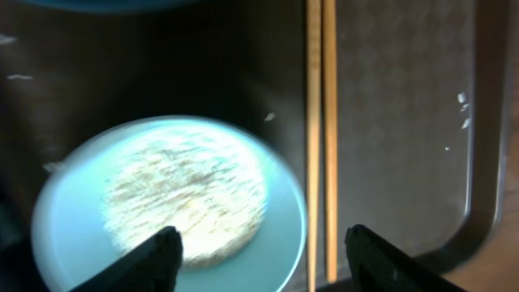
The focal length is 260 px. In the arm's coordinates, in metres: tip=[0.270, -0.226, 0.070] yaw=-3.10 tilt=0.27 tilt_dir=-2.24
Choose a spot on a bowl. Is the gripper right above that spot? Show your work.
Bowl: at (75, 251)
Where the gripper would land: (240, 174)
Error right in the picture ≈ -0.085 m
Error up in the picture ≈ -0.026 m
Picture right, in the arm's axes = (cos(yaw), sin(yaw)) = (cos(-3.10), sin(-3.10)) = (-0.999, -0.042)
Picture up, in the arm's axes = (-sin(yaw), cos(yaw)) = (0.042, -0.999)
Move = error right × picture right + error up × picture up = -0.085 × (-0.999, -0.042) + (-0.026) × (0.042, -0.999) = (0.084, 0.030) m
Goal = tip + move = (0.270, -0.226) + (0.084, 0.030) = (0.354, -0.196) m
Distance to move = √(0.084² + 0.030²) = 0.089 m
Lined up (within 0.02 m)? 0.089 ≥ 0.02, so no
